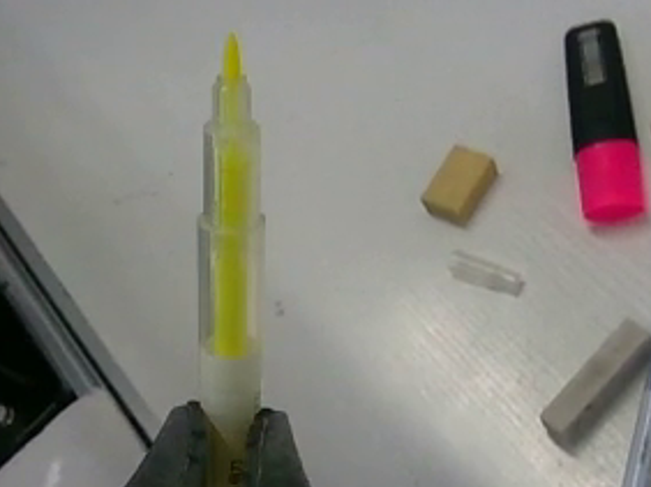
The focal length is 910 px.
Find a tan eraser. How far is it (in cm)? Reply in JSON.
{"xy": [460, 185], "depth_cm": 42.2}
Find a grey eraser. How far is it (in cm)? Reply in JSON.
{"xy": [608, 370], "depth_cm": 35.4}
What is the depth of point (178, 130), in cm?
52.7
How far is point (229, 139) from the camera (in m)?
0.125
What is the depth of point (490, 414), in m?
0.385
